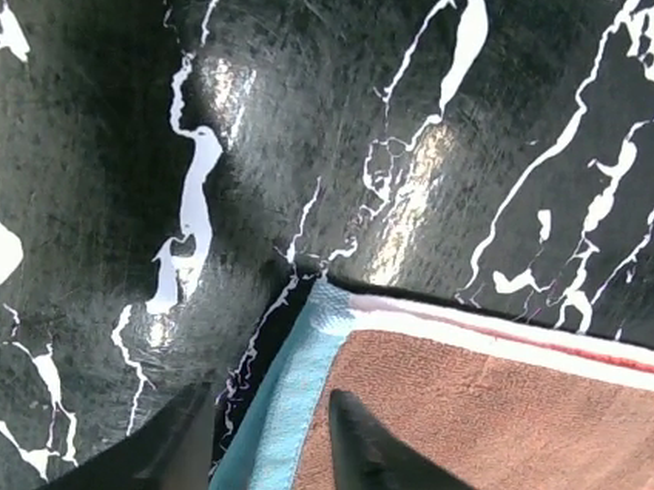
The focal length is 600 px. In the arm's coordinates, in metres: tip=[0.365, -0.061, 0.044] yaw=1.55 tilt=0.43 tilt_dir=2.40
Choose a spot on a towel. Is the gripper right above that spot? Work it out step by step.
Towel: pixel (556, 421)
Spot straight below the gripper: (239, 332)
Error right in the picture ≈ 0.122 m
Error up in the picture ≈ -0.056 m
Picture right, in the arm's axes = (cos(yaw), sin(yaw)) = (cos(1.55), sin(1.55)) = (0.021, 1.000)
Picture up, in the arm's axes = (-sin(yaw), cos(yaw)) = (-1.000, 0.021)
Move = error right · picture right + error up · picture up = 0.122 · (0.021, 1.000) + (-0.056) · (-1.000, 0.021) = (0.059, 0.121) m
New position = tip + move = (0.365, -0.061) + (0.059, 0.121) = (0.424, 0.060) m
Distance to move = √(0.059² + 0.121²) = 0.135 m
Lined up (within 0.02 m)? 0.135 ≥ 0.02, so no
